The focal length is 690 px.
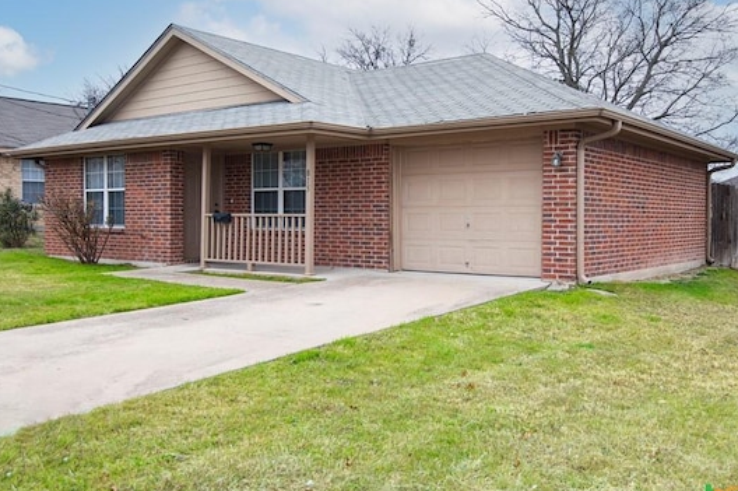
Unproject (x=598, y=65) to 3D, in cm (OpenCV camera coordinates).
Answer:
(902, -708, 2678)

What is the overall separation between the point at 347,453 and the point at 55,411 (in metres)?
1.96

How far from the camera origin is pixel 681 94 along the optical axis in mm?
25479

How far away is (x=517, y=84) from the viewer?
11.8 meters

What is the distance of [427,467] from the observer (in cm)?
344

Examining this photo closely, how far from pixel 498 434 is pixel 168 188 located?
425 inches

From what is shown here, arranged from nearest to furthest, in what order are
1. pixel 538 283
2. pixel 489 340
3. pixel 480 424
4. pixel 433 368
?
pixel 480 424 → pixel 433 368 → pixel 489 340 → pixel 538 283

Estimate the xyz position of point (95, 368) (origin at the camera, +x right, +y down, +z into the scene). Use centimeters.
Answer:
(-210, 95, 533)

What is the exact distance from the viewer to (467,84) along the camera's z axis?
41.2ft

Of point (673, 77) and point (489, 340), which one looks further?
point (673, 77)

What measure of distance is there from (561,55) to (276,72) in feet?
55.6

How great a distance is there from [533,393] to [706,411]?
108 cm

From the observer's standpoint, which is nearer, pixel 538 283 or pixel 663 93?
pixel 538 283

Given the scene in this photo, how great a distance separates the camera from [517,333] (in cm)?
665

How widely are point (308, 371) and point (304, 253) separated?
22.5ft

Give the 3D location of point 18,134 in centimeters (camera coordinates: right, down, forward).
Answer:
(-1220, -385, 2394)

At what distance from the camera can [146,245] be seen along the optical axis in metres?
13.9

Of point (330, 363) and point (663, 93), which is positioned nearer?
point (330, 363)

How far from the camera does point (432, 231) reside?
11634mm

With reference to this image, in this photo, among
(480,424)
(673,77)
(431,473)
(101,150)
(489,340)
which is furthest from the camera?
(673,77)

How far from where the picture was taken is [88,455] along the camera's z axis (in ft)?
11.7

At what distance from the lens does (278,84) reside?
12.4 metres

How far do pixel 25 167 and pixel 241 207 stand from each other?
13233mm
